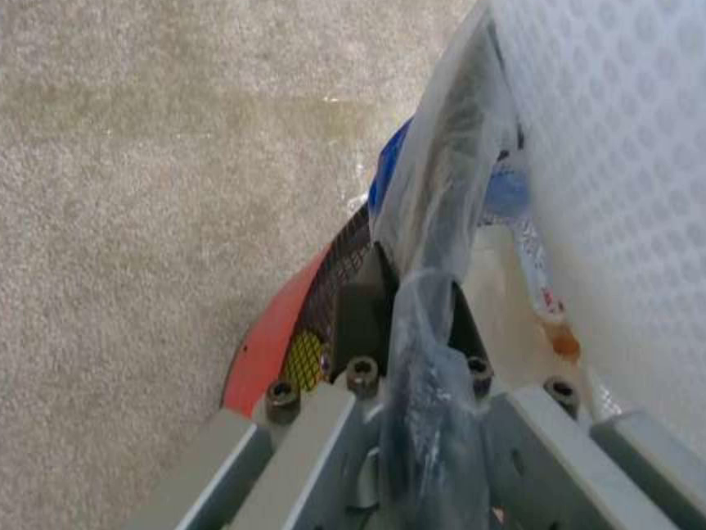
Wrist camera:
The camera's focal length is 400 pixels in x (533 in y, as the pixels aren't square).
How far away does the spot at pixel (38, 18) sit from the point where this was shot? No need to be exact.
337 millimetres
In three-dimensional space, how far apart are the spot at pixel (38, 18) and the spot at pixel (430, 24)? No need to be exact.
569 millimetres
Depth-wise, which is further back, the spot at pixel (219, 125) or the spot at pixel (105, 395)?
the spot at pixel (219, 125)
Depth-wise, the spot at pixel (183, 345) or the spot at pixel (7, 432): which comes first?
the spot at pixel (7, 432)
Depth to the spot at pixel (142, 330), please. No need to be exact.
317 millimetres
